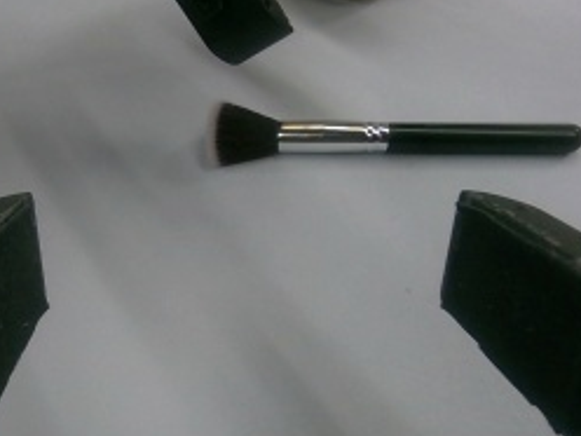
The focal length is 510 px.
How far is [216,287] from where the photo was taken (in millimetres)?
185

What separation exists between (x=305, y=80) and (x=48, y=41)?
168 millimetres

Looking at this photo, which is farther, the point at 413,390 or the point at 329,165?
the point at 329,165

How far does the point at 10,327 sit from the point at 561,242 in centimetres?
9.0

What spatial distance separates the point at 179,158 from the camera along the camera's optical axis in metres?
0.229

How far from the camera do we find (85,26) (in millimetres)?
308

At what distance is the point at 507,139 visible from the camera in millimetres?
218

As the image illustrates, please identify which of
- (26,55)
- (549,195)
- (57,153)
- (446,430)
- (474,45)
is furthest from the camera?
(26,55)

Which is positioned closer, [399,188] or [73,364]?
[73,364]

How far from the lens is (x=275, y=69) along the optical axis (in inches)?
10.55

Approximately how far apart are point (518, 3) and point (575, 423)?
264 mm

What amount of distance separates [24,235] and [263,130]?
14.5 centimetres

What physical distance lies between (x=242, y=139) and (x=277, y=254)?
2.21 inches

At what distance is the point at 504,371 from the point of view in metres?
0.095

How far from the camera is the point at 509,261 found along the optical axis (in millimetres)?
92

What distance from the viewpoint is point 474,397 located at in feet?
0.518

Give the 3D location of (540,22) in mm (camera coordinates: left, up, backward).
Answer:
(-122, 97, -279)

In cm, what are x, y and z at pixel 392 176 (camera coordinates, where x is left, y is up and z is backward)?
(-4.0, 1.6, -21.7)

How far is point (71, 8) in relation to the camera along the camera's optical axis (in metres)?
0.325

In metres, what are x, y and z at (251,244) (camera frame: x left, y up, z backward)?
(0.015, -0.010, -0.196)

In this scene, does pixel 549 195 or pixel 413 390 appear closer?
pixel 413 390

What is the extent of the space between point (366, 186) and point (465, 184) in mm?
37

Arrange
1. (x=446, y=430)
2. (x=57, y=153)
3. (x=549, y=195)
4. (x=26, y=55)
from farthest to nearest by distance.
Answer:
(x=26, y=55)
(x=57, y=153)
(x=549, y=195)
(x=446, y=430)
